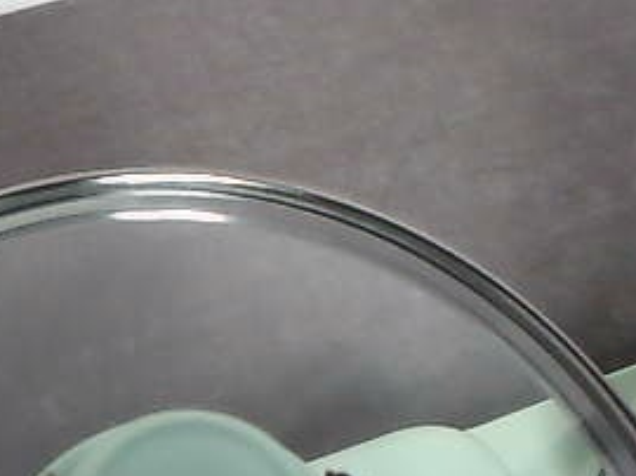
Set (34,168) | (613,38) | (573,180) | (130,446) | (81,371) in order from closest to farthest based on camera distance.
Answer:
1. (130,446)
2. (81,371)
3. (34,168)
4. (573,180)
5. (613,38)

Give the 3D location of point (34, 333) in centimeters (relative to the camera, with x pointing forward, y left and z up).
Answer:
(16.8, 4.5, -1.5)

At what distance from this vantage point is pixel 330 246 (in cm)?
18.3

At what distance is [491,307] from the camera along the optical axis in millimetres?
180

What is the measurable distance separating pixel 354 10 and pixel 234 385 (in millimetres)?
439

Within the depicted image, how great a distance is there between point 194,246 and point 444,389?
0.047m

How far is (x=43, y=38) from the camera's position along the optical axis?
55.3 cm

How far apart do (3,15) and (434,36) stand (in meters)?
0.230

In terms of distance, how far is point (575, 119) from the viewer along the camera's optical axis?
1.848 feet

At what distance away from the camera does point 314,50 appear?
1.867ft

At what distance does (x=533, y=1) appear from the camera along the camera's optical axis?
605mm

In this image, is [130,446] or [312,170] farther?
[312,170]

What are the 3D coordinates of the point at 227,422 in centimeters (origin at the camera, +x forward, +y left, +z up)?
(11.8, 1.0, -2.1)

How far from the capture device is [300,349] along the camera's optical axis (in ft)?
0.581

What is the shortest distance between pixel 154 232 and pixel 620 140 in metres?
0.422

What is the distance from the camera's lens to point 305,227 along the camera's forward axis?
0.184 m

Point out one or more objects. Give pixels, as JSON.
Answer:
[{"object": "glass lid", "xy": [10, 406]}]

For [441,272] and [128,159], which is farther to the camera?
[128,159]
